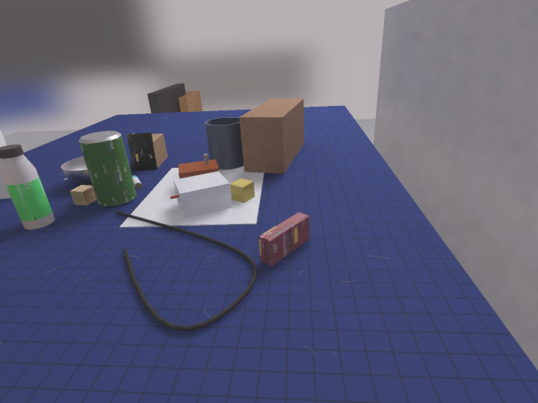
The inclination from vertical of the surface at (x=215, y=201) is 0 deg.
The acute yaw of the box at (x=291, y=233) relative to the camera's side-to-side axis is 47 deg.
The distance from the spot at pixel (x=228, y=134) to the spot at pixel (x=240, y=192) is 18 cm.
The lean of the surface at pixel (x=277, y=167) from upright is 0 deg.
